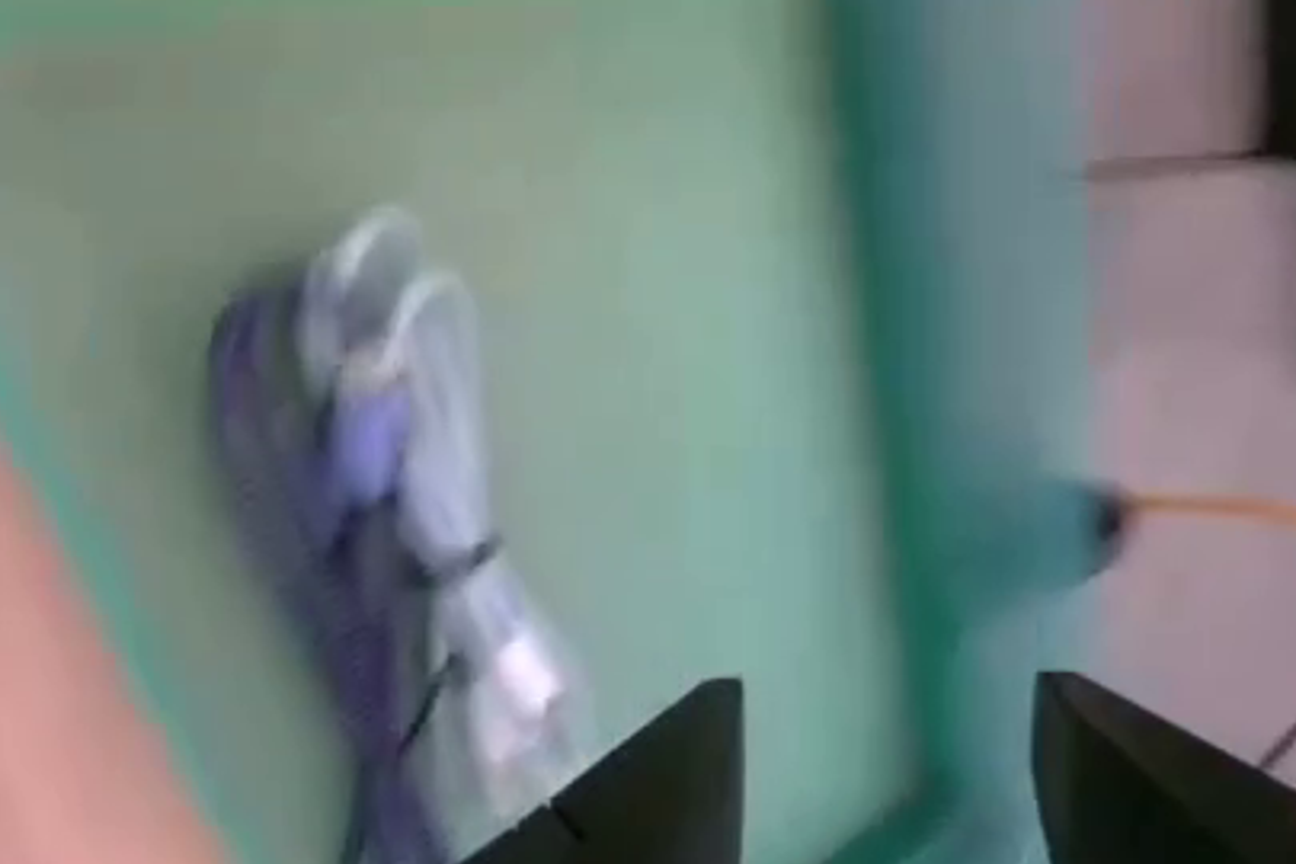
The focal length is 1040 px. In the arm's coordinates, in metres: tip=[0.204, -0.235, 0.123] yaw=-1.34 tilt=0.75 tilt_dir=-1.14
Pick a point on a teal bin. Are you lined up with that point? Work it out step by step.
Teal bin: at (721, 152)
Spot straight below the gripper: (451, 542)
Offset right in the image ≈ 0.072 m
Offset up in the image ≈ 0.074 m
Image right, in the arm's axes = (cos(yaw), sin(yaw)) = (cos(-1.34), sin(-1.34)) = (0.229, -0.973)
Image up, in the arm's axes = (-sin(yaw), cos(yaw)) = (0.973, 0.229)
Move = offset right * image right + offset up * image up = 0.072 * (0.229, -0.973) + 0.074 * (0.973, 0.229) = (0.088, -0.053) m
Goal = tip + move = (0.204, -0.235) + (0.088, -0.053) = (0.292, -0.288) m
Distance to move = sqrt(0.088^2 + (-0.053)^2) = 0.103 m
Lined up (within 0.02 m)? 0.103 >= 0.02, so no
